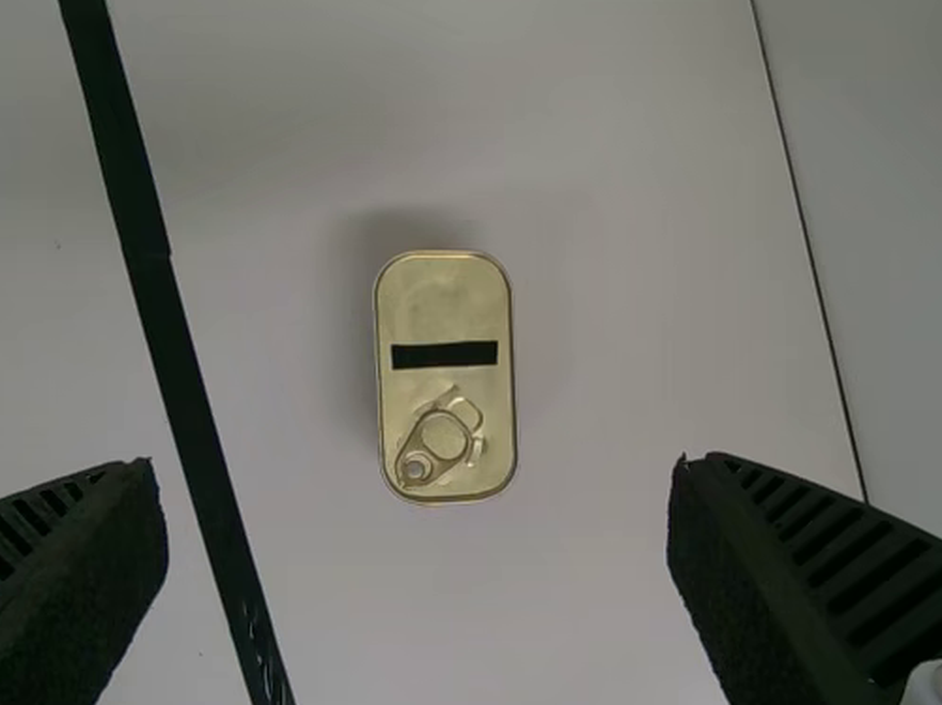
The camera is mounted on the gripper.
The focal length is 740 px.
<question>Check whether the tin measures more than 90 millimeters from side to side.
(A) Yes
(B) No</question>
<answer>(B) No</answer>
<question>Can you estimate how long the tin is?
(A) 101 millimeters
(B) 193 millimeters
(C) 371 millimeters
(D) 713 millimeters</question>
<answer>(A) 101 millimeters</answer>
